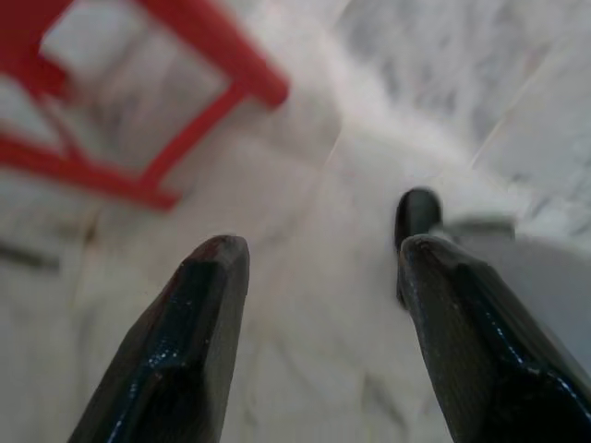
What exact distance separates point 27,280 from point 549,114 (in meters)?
1.080

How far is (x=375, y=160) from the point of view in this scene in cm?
63.6

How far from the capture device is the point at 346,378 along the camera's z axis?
2.114 feet

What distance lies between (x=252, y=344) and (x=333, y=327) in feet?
0.491

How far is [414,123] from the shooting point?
2.048 feet

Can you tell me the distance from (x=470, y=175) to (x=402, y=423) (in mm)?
429

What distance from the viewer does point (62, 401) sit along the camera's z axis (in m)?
0.839

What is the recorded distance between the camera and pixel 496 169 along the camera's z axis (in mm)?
608

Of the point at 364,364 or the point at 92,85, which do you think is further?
the point at 92,85

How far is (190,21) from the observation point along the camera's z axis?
380 mm

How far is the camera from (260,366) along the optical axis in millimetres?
669

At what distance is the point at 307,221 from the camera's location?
655mm

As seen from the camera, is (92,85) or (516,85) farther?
(92,85)

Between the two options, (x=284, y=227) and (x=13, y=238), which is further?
(x=13, y=238)

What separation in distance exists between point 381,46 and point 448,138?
0.624 feet

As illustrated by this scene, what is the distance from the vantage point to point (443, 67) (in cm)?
61.5

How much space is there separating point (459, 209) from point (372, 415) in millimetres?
378

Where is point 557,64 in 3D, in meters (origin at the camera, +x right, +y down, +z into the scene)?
(0.408, -0.247, 0.592)

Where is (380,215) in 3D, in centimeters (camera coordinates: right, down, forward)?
(13.8, -0.8, 63.6)

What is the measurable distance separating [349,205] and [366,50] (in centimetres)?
26.3

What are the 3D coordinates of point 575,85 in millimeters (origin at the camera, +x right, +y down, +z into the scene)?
(435, -212, 589)
